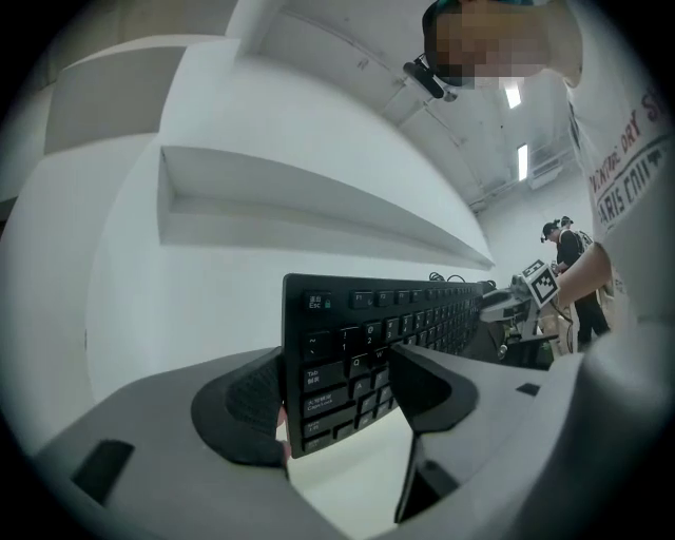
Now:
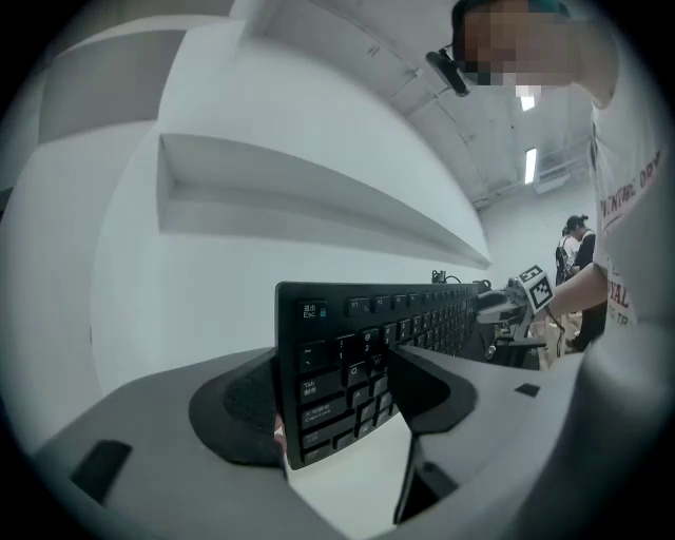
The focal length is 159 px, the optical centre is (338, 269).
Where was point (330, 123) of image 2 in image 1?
[324, 135]
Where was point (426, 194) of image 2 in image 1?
[422, 198]
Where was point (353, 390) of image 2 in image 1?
[355, 382]
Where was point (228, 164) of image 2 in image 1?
[227, 175]
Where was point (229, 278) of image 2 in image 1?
[229, 288]
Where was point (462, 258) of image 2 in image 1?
[464, 261]
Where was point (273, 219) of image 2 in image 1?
[273, 229]
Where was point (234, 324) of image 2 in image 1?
[235, 334]
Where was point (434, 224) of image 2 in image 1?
[432, 227]
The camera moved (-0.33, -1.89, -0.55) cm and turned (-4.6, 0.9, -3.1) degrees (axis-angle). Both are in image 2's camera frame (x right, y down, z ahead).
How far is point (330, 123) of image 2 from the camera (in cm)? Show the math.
Match in image 1: (324, 135)
Lens distortion: too large to triangulate
Estimated depth: about 41.5 cm
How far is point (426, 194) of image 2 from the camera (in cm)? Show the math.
Match in image 1: (422, 198)
Lens distortion: too large to triangulate
Estimated depth: about 74.5 cm
